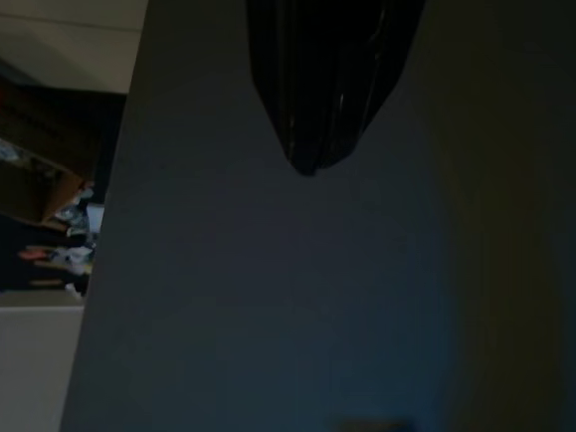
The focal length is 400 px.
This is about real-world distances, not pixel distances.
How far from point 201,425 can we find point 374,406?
4.78 inches

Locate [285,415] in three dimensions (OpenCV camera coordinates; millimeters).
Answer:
(-2, 137, 268)

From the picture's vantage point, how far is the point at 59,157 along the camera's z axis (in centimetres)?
85.4

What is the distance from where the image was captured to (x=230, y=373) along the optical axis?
27.6 centimetres

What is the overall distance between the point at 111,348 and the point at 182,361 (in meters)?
0.050

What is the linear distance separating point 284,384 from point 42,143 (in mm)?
821

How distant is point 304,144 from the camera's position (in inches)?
3.52

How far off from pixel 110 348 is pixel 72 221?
96.4 cm

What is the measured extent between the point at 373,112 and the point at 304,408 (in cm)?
24.6

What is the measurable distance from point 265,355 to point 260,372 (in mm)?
12

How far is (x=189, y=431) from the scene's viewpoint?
0.254 meters

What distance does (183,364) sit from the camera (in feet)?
0.897

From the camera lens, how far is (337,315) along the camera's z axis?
0.310 meters

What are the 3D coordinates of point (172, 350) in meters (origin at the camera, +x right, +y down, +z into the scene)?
(-0.082, 0.096, 0.277)

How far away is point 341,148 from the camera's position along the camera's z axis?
0.092 meters

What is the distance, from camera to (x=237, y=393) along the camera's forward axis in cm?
27.1

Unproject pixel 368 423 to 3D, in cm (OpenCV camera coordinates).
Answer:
(5.6, 14.5, 27.3)

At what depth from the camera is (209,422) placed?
258 mm
